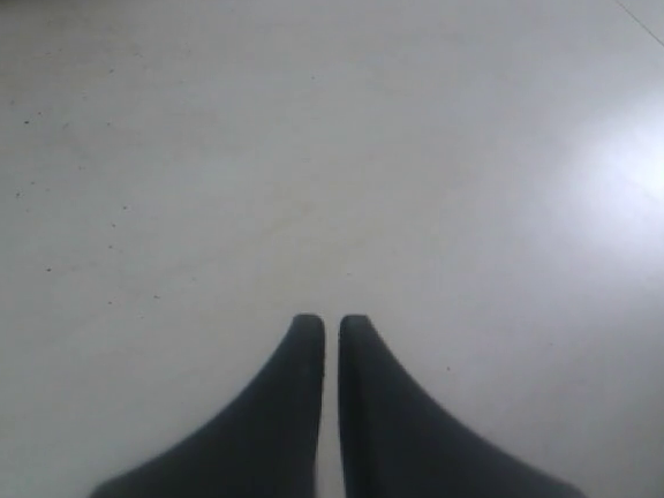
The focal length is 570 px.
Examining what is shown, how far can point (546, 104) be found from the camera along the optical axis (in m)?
0.509

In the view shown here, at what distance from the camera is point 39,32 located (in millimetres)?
344

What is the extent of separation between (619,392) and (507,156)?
0.623ft

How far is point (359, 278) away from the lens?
32.8cm

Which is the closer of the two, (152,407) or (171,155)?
(152,407)

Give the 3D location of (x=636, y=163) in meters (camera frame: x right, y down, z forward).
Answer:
(0.278, -0.078, 0.513)

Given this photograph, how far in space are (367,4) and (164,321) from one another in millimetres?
342

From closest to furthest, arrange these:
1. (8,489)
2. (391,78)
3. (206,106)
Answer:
(8,489) → (206,106) → (391,78)

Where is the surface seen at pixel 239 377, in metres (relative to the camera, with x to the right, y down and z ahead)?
(-0.044, 0.060, 0.271)

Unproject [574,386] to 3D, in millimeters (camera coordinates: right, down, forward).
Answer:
(146, 83, 344)

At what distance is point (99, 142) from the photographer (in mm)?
315

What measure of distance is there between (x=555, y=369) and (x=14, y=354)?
287 mm

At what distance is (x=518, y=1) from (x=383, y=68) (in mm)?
258

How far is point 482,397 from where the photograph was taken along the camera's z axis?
316mm

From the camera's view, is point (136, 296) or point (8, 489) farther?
point (136, 296)

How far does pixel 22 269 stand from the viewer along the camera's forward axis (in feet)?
0.863

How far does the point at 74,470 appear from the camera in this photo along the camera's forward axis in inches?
9.00

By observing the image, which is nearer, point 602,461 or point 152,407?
point 152,407

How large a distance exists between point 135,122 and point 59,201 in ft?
0.227

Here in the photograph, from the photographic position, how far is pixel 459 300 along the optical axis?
0.348 metres

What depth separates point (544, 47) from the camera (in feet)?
1.860

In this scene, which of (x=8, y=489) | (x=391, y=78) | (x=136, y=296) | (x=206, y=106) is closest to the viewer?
(x=8, y=489)

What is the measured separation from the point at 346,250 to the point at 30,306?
16.4 cm
